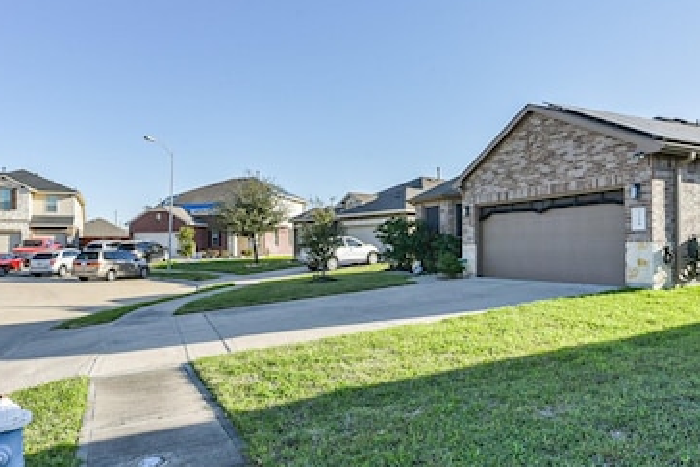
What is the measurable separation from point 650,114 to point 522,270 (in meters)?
8.45

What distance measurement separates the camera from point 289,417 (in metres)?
4.35

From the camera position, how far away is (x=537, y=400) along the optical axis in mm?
4522

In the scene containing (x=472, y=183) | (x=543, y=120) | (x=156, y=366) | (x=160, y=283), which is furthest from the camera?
(x=160, y=283)

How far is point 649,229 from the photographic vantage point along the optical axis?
11013mm

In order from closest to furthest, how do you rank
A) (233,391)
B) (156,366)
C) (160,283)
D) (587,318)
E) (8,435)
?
(8,435)
(233,391)
(156,366)
(587,318)
(160,283)

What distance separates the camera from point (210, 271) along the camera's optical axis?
25.7m

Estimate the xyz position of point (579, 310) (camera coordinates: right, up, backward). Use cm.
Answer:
(409, -137, -910)

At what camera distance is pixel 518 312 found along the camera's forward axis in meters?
9.18

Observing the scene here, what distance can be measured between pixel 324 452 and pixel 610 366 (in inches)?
145

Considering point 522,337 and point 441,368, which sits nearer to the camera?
point 441,368

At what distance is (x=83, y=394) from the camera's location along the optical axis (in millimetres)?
5351

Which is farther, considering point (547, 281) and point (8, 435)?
point (547, 281)

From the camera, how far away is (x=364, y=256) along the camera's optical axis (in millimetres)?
25023

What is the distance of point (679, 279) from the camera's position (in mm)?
11354

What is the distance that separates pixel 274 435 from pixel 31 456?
1759mm

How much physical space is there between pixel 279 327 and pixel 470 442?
18.9 feet

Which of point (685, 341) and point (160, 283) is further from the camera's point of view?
point (160, 283)

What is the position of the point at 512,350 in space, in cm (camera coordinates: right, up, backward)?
(208, -150, -655)

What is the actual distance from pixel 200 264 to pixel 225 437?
98.3ft

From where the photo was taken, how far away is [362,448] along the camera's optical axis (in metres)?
3.60

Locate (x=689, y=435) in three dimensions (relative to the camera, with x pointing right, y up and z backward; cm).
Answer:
(240, -143, -365)

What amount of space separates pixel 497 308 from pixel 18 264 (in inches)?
1147
